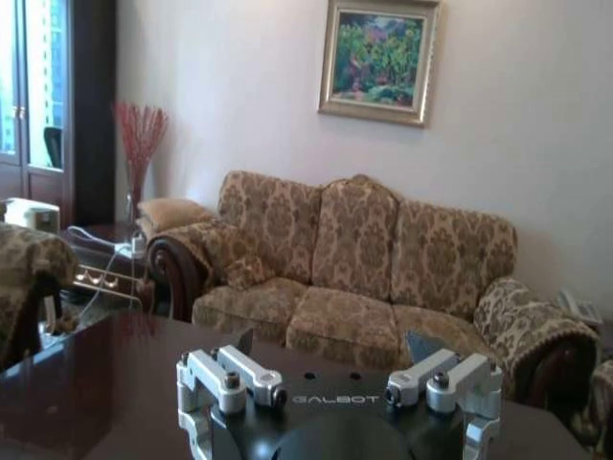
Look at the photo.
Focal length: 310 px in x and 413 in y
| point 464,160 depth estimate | 226 centimeters |
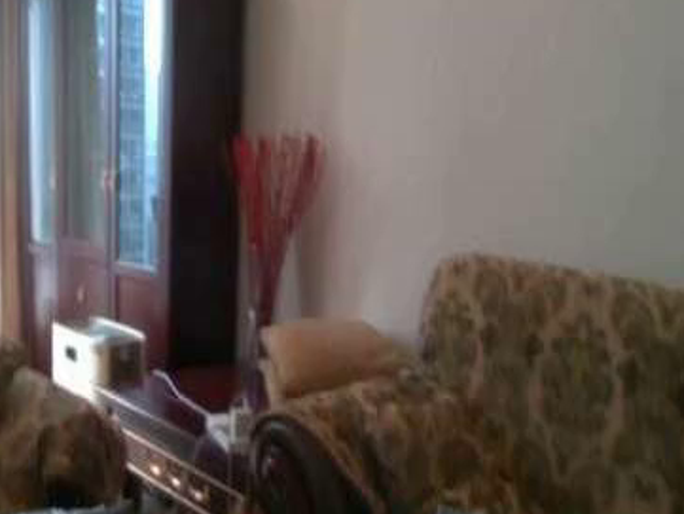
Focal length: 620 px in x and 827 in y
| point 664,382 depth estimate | 159 centimeters |
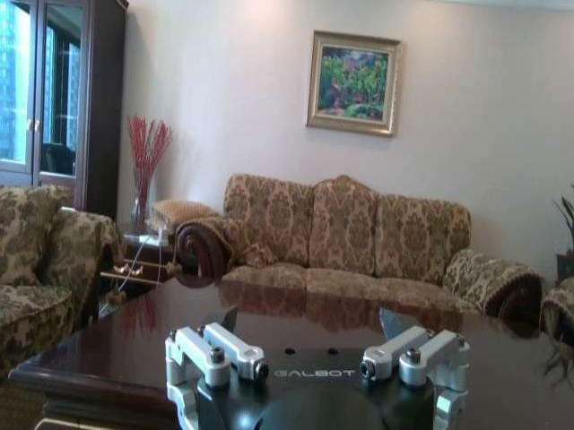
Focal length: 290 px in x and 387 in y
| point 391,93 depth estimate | 265 centimeters |
